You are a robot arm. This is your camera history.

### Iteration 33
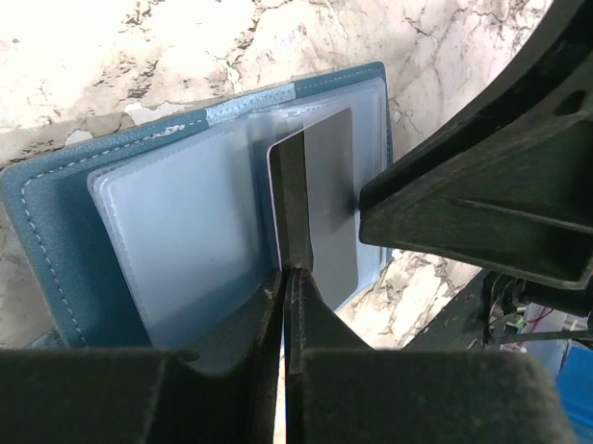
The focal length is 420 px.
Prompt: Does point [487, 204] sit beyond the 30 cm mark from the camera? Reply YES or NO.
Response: NO


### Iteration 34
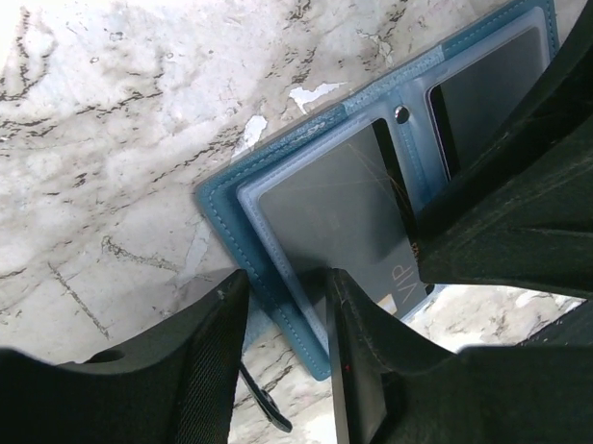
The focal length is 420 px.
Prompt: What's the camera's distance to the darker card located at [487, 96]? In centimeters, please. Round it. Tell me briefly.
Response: Roughly 16 cm from the viewpoint.

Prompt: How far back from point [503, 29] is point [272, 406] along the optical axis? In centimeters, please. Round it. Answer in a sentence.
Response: That's about 3 cm.

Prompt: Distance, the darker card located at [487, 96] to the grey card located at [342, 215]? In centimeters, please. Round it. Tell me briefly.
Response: Around 7 cm, point to point.


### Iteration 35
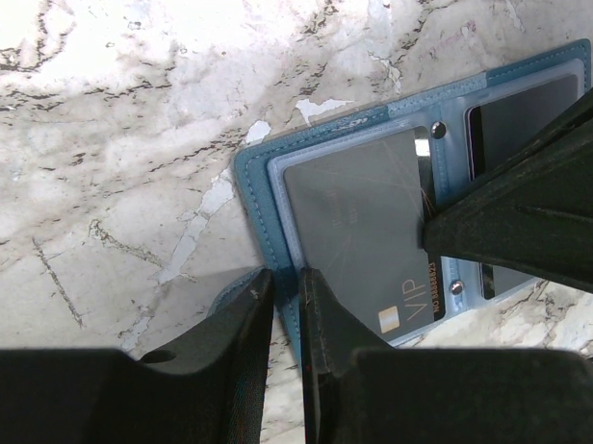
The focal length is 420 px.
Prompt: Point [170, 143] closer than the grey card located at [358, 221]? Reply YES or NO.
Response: YES

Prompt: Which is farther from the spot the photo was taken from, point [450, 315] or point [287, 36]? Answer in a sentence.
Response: Point [450, 315] is the farther one.

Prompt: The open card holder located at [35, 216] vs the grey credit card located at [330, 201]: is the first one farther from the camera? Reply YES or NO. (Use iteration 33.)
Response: NO

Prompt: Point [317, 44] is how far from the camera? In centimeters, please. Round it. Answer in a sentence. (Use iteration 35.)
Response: It's roughly 14 cm from the lens.


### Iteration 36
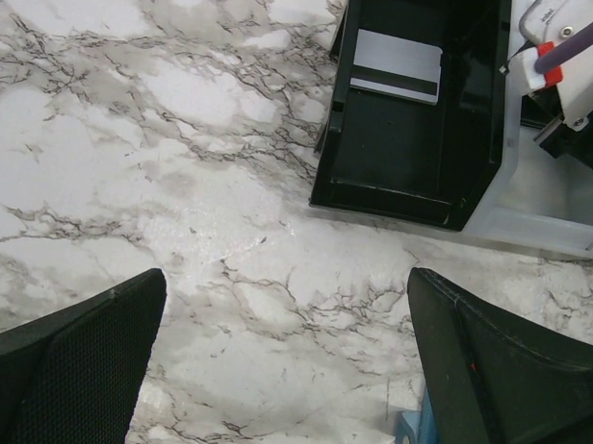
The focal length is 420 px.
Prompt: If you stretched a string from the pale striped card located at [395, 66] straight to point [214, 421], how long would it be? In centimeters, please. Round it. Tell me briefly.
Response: Around 32 cm.

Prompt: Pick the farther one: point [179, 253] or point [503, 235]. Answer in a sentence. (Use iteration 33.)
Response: Point [503, 235] is deeper.

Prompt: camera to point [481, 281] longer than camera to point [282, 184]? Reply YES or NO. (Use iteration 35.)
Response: YES

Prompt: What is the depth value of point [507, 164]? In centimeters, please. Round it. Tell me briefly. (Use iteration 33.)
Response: 14 cm from the camera.

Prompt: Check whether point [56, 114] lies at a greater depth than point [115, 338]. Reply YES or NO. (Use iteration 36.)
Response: YES

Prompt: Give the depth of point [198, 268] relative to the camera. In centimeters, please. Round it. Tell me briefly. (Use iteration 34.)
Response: Estimated at 14 cm.

